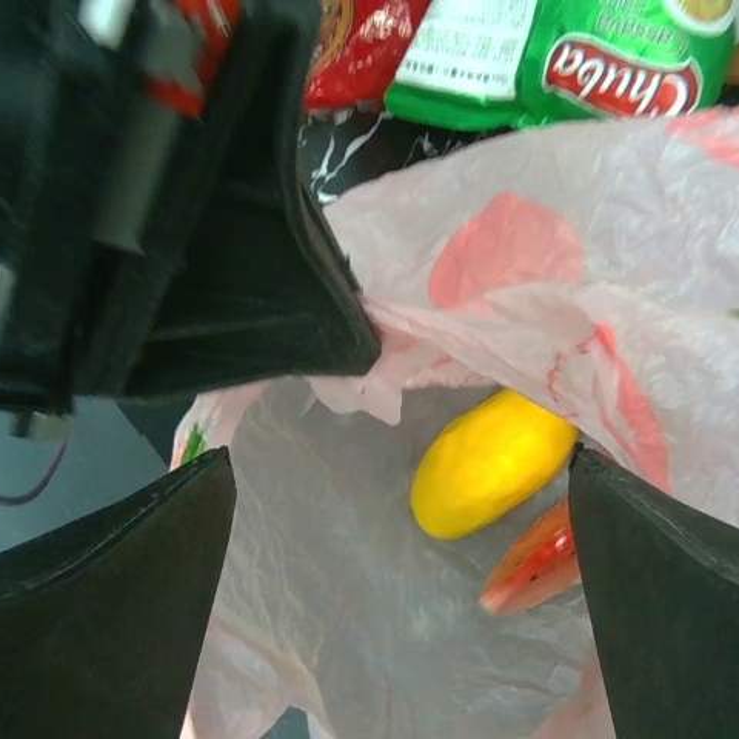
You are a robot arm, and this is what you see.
Query: How far away along the pointing direction is the thin pink rose-printed plastic bag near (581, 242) from the gripper fingertips? [millimeters] Leave out the unit.
Result: 134
Query: In the left-right direction, how far is the thin pink rose-printed plastic bag from the fingers? [millimeters] Leave out the unit. Count right as positive.
Result: +74
